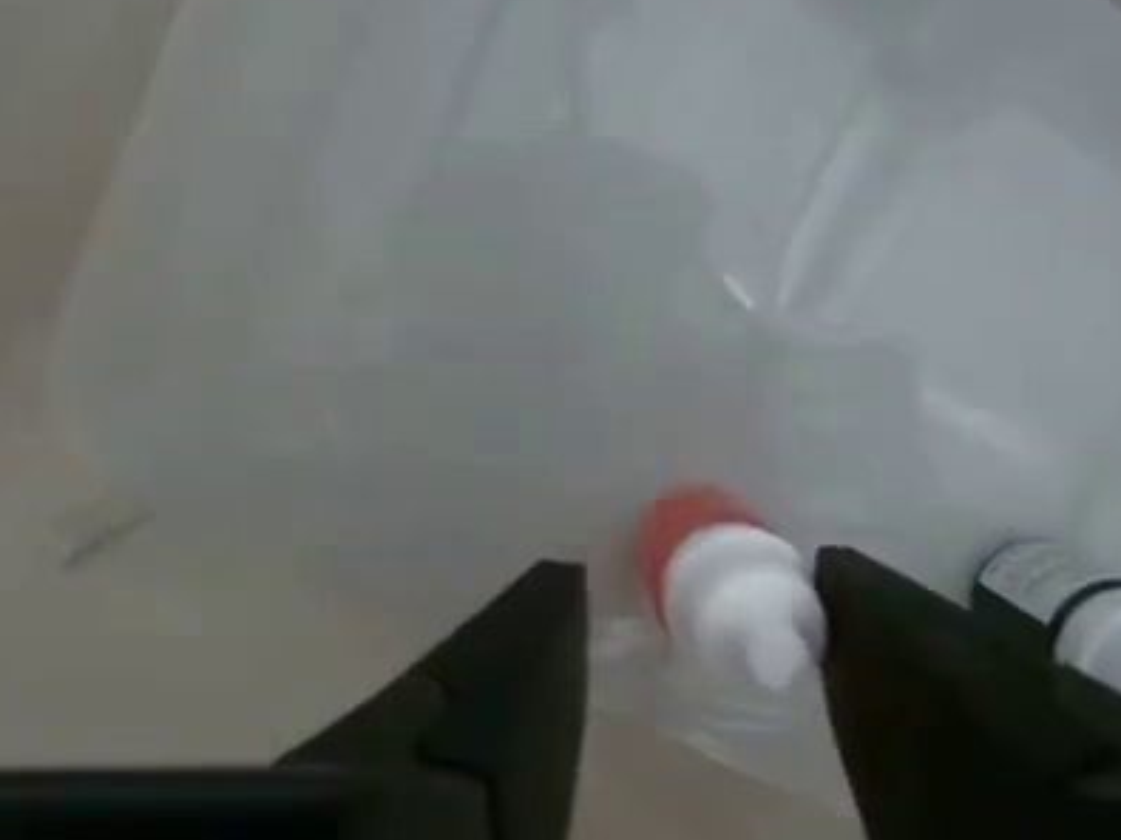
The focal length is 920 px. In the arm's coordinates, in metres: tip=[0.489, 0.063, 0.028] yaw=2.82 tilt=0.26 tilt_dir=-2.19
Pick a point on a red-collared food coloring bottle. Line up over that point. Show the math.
Red-collared food coloring bottle: at (725, 586)
Going straight down, the gripper lands at: (706, 580)
Error right in the picture ≈ -0.001 m
Error up in the picture ≈ 0.004 m
Picture right, in the arm's axes = (cos(yaw), sin(yaw)) = (cos(2.82), sin(2.82)) = (-0.949, 0.316)
Picture up, in the arm's axes = (-sin(yaw), cos(yaw)) = (-0.316, -0.949)
Move = error right × picture right + error up × picture up = -0.001 × (-0.949, 0.316) + 0.004 × (-0.316, -0.949) = (0.000, -0.004) m
New position = tip + move = (0.489, 0.063) + (0.000, -0.004) = (0.489, 0.059) m
Length of the move = √(0.000² + (-0.004)²) = 0.004 m
Lined up already (within 0.02 m)? 0.004 < 0.02, so yes
